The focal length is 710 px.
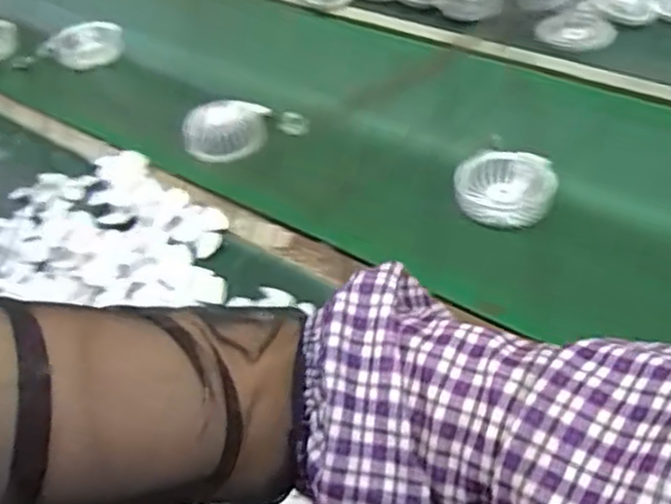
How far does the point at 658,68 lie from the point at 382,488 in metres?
0.822

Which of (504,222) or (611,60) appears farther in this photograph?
(611,60)

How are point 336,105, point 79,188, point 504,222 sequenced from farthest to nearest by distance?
point 336,105
point 79,188
point 504,222

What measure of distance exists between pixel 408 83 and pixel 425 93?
5.8 cm

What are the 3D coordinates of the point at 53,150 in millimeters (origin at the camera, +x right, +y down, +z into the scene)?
(-339, -120, 873)

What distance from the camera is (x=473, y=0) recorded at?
1.027 metres

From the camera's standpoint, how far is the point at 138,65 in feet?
3.521

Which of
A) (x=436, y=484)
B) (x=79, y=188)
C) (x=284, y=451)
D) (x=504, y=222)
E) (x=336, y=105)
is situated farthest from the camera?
(x=336, y=105)

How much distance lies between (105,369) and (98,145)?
708mm

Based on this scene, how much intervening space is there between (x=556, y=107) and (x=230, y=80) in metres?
0.436

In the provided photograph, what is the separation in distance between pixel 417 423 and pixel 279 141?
0.663 metres

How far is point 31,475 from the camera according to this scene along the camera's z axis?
0.235 metres

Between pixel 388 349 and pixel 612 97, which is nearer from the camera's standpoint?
pixel 388 349

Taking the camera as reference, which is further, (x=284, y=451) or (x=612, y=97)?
(x=612, y=97)

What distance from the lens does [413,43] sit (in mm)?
1039

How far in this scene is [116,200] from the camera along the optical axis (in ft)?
2.544

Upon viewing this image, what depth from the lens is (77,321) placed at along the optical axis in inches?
10.16

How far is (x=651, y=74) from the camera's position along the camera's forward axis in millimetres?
893

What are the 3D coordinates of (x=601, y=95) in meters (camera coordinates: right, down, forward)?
(0.327, -0.190, 0.883)

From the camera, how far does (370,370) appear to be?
0.848 ft

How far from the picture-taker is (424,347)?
25.9cm

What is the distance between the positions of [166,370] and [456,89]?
2.445ft

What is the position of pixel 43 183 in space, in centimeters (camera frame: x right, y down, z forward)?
(-33.0, -7.5, 81.8)
